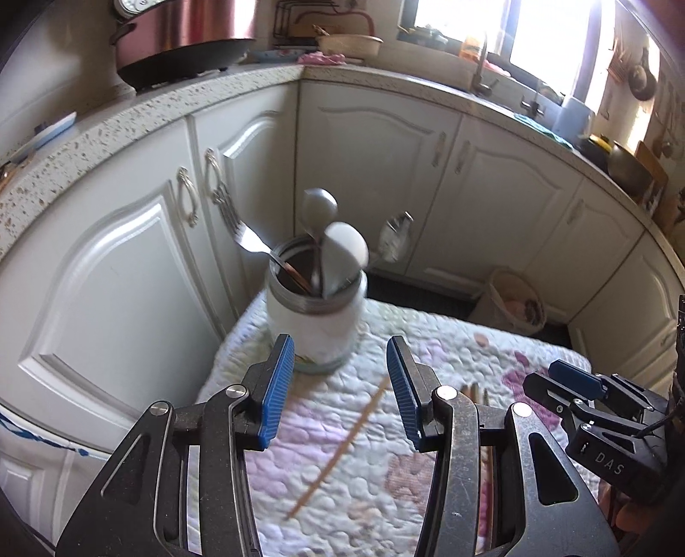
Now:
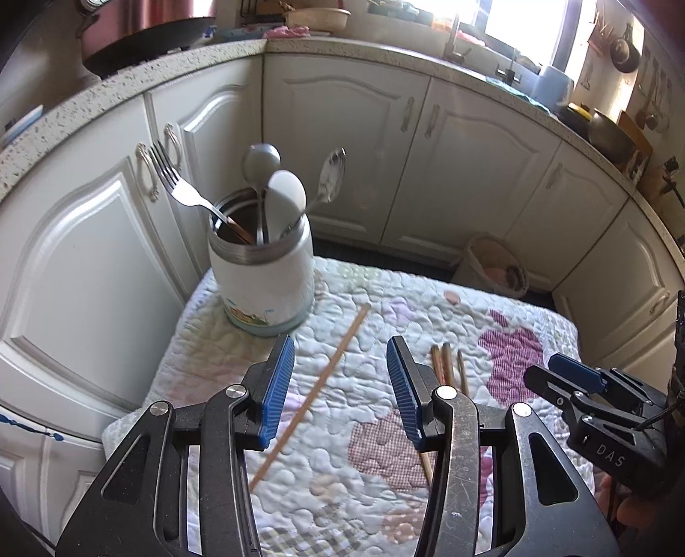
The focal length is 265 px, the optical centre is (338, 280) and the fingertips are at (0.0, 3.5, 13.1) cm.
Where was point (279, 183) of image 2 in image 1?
[338, 234]
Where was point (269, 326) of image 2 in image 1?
[317, 365]
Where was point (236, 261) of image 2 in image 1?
[296, 309]
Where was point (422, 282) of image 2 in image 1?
[455, 325]
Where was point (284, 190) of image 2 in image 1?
[344, 242]
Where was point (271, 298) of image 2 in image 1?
[321, 339]
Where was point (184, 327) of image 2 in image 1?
[228, 359]
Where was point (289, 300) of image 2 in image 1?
[338, 342]
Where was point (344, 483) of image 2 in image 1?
[379, 508]
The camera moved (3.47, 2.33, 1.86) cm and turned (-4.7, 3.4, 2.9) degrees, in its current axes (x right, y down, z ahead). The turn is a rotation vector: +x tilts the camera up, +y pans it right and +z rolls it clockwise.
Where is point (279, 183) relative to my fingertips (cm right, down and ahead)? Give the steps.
Same point in image 1: (338, 234)
Lens distortion: too large to triangulate
Depth ≈ 21.4 cm
Right of the camera ≈ -5.1 cm
Down from the camera ≈ -8.4 cm
From the fingertips = (right, down, depth) - fingertips = (-5.1, -8.4, 21.4) - (0.0, 3.5, 13.1) = (-5.1, -11.9, 8.3) cm
Between the fingers? no
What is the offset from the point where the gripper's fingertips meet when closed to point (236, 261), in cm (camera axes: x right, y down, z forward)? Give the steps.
Same point in image 1: (296, 309)
Lens distortion: too large to triangulate
Depth ≈ 19.1 cm
Right of the camera ≈ -7.8 cm
Down from the camera ≈ -1.5 cm
From the fingertips = (right, down, depth) - fingertips = (-7.8, -1.5, 19.1) - (0.0, 3.5, 13.1) = (-7.8, -5.0, 6.0) cm
Between the fingers? no
